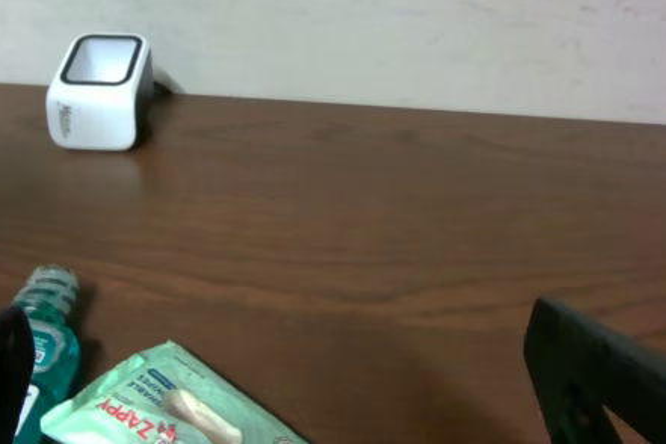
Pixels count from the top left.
- Relative to the claw's center line in the wrist camera, how far up or down is the packet at pixel [159, 400]?
A. up by 120 mm
B. down by 120 mm
- B. down by 120 mm
- How far ahead of your fingertips is the Listerine bottle, counting only the way the gripper faces?
A. 43 mm
B. 81 mm
C. 151 mm
- C. 151 mm
- Is the Listerine bottle found on the right side of the jaws from the camera's view?
A. No
B. Yes
- A. No
- What is the distance between the camera and the packet at pixel [159, 400]?
A. 345 mm
B. 225 mm
C. 147 mm
- B. 225 mm
